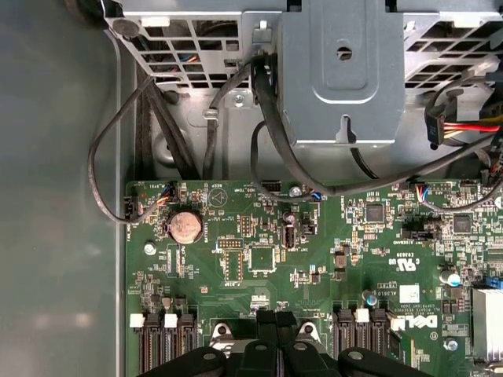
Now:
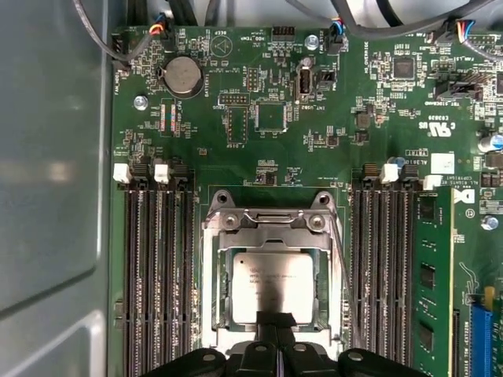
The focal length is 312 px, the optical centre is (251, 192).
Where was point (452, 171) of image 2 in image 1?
[417, 300]
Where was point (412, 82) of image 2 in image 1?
[382, 224]
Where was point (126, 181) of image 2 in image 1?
[141, 326]
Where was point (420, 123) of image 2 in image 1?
[390, 260]
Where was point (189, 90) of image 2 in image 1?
[191, 241]
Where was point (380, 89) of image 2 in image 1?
[355, 232]
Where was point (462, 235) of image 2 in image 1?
[427, 355]
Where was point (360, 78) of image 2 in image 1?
[337, 223]
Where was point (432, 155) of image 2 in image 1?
[400, 287]
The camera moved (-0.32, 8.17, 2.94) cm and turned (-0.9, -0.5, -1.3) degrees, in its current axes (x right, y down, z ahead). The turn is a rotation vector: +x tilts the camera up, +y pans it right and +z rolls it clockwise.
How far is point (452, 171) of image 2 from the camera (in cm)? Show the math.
Same point in image 1: (417, 300)
Lens distortion: small
With the camera's turn undone = (417, 300) rotated by (0.9, 0.5, 1.3) degrees = (417, 299)
Shift in y = 299 - 171 = 128 px
Pixels from centre = 299 - 192 = 107 px
Depth = (focal length · move down - pixels from centre · move ahead) / shift = (312 · 8.17 - 107 · 2.94) / 128 = (2549.04 - 314.58) / 128 = 2234.46 / 128 = 17.5 cm
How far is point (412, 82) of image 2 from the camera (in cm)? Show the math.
Same point in image 1: (382, 224)
Lens distortion: small
With the camera's turn undone = (382, 224) rotated by (0.9, 0.5, 1.3) degrees = (384, 222)
Shift in y = 222 - 82 = 140 px
Pixels from centre = 222 - 192 = 30 px
Depth = (focal length · move down - pixels from centre · move ahead) / shift = (312 · 8.17 - 30 · 2.94) / 140 = (2549.04 - 88.2) / 140 = 2460.84 / 140 = 17.6 cm
